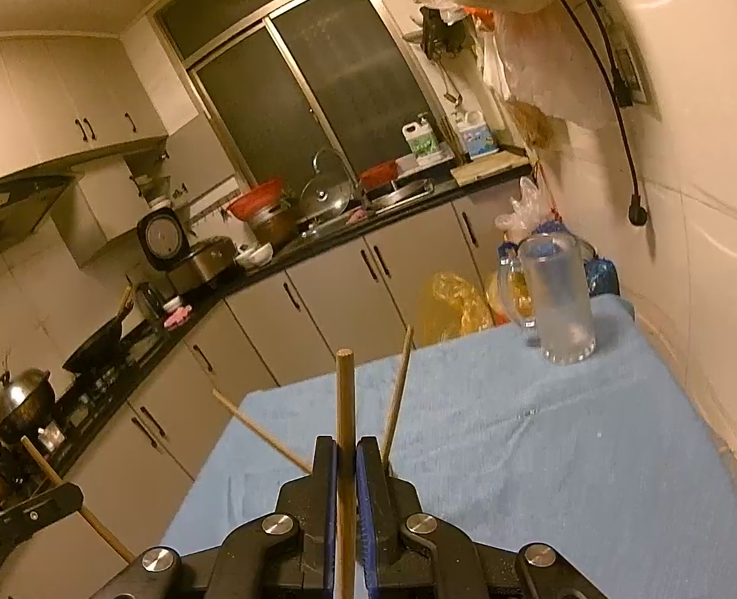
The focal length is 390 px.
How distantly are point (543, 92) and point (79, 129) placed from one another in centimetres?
181.5

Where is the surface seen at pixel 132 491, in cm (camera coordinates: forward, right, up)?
(91.8, -72.7, -57.5)

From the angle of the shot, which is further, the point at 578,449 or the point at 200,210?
the point at 200,210

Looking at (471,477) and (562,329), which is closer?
(471,477)

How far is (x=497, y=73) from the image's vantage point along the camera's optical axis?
78.7cm

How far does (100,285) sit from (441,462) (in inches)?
73.88

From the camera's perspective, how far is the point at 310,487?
0.090 m

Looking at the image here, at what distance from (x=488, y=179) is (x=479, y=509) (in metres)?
1.237

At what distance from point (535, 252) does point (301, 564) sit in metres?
0.442

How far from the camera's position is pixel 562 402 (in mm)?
398

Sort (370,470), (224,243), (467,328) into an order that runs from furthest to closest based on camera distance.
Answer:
(224,243) → (467,328) → (370,470)

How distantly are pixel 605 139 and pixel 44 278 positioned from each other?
202.6 centimetres

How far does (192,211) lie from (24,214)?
1.131 metres

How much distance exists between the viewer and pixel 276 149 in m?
2.008

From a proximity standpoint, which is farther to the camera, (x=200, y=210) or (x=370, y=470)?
(x=200, y=210)

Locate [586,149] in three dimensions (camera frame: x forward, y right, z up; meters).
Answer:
(0.700, 0.475, 0.340)

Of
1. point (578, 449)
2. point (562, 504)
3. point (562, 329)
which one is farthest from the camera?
point (562, 329)

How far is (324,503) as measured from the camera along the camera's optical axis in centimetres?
8.4

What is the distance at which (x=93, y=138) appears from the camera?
4.412ft

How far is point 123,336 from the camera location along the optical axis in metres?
1.670

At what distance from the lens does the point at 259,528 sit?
0.230 ft

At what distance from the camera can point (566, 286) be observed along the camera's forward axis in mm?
417

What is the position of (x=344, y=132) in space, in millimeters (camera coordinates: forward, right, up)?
(1938, -116, 903)
